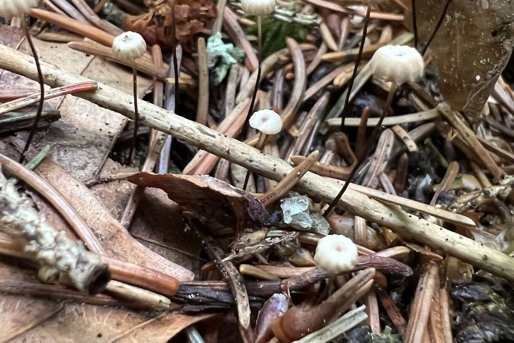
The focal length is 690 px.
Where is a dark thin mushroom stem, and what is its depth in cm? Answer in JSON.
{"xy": [253, 96], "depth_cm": 7.8}
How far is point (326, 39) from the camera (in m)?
0.089
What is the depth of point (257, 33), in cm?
9.0
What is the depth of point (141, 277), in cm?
6.0
